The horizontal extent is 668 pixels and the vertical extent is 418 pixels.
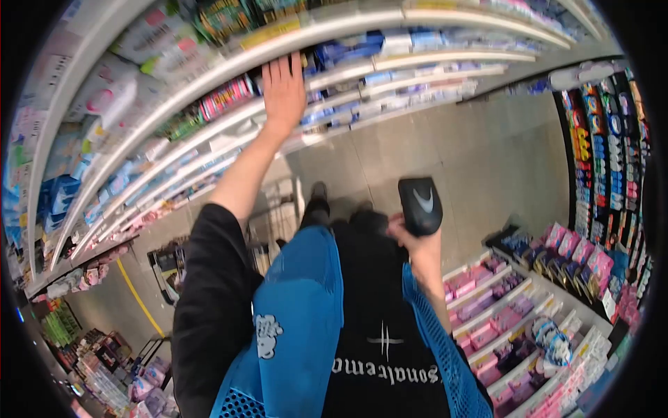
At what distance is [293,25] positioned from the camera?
22.4 cm

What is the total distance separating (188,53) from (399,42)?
0.481 metres

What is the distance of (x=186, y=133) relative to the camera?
1.372 ft

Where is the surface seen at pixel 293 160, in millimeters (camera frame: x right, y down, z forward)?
(-255, -305, 1382)

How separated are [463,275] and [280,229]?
1481 mm

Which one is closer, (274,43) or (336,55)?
(274,43)

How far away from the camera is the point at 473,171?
59.23 inches

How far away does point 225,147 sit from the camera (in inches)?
32.62

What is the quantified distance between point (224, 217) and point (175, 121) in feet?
0.875

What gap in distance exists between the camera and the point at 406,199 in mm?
322

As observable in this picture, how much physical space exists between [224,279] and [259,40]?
13.26 inches

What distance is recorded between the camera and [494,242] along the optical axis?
1.522m

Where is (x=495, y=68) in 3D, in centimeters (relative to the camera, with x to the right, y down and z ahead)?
(83.3, -70.2, 67.7)

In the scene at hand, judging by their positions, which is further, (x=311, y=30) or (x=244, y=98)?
(x=244, y=98)

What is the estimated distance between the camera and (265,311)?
0.714 ft

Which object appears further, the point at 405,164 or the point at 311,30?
the point at 405,164

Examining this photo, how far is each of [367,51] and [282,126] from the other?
10.79 inches

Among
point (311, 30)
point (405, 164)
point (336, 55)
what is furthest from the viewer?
point (405, 164)

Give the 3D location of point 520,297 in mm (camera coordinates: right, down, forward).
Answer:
(1265, 609, 917)

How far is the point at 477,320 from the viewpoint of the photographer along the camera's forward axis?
3.317 ft

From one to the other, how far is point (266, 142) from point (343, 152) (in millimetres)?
1102

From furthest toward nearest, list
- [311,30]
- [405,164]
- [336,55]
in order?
[405,164], [336,55], [311,30]

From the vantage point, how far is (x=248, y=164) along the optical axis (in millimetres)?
328
